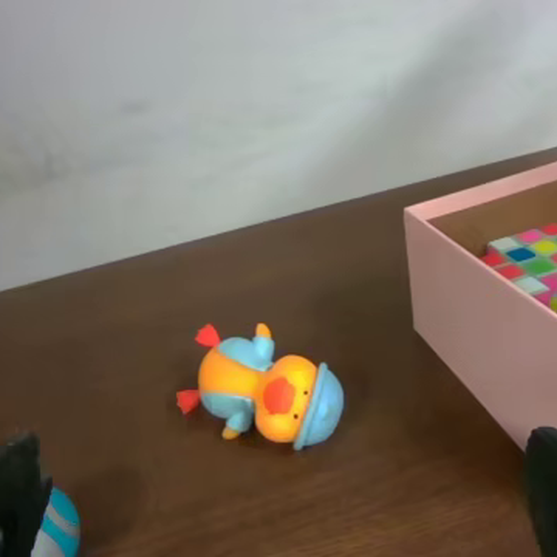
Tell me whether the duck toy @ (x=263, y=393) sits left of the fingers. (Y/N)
Y.
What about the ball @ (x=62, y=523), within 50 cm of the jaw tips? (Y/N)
Y.
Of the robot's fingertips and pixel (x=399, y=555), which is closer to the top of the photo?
The robot's fingertips.
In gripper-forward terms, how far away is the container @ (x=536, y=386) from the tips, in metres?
0.128 m.
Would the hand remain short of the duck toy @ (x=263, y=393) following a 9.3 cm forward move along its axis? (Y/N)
Y.
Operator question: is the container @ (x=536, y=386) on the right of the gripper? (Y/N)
Y.
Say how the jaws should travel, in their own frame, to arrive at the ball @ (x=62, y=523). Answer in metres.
Left: 0.117 m, down: 0.155 m, forward: 0.105 m.
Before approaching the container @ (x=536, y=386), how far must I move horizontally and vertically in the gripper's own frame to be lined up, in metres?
Right: 0.122 m, down: 0.084 m.
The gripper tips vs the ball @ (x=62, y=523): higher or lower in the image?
Higher.
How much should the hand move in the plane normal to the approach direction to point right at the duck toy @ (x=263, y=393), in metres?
Left: 0.015 m, down: 0.120 m.
